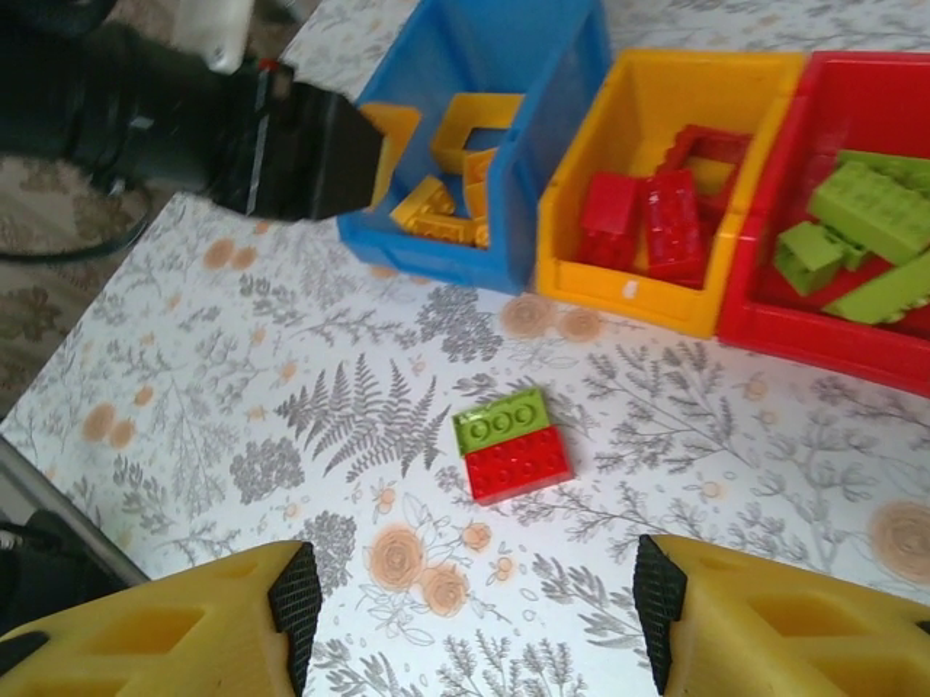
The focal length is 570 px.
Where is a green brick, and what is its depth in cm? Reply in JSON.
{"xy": [512, 417], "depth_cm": 37.9}
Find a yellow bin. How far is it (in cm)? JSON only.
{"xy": [657, 93], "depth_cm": 40.6}
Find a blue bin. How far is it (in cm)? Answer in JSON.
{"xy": [422, 64], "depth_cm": 46.9}
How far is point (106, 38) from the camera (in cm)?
19.9
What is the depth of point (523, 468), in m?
0.351
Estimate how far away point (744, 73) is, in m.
0.360
